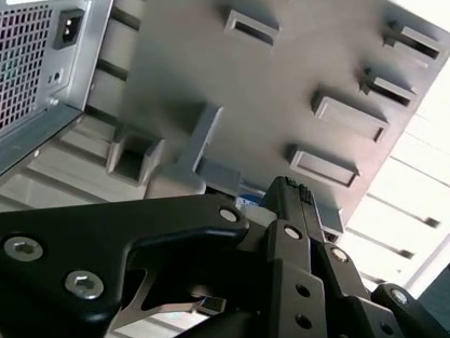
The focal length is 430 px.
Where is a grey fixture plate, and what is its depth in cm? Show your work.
Pixel: (342, 38)
Opposite edges: (142, 25), (407, 121)
Span in the image = sqrt((407 - 142)^2 + (121 - 25)^2) = 282 px
Actual span ≈ 21.4 cm
Distance from the camera = focal length * actual span / span in the image = 430 * 21.4 / 282 = 32.6 cm
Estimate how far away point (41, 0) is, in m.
0.200
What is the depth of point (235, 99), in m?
0.334
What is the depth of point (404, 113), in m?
0.332
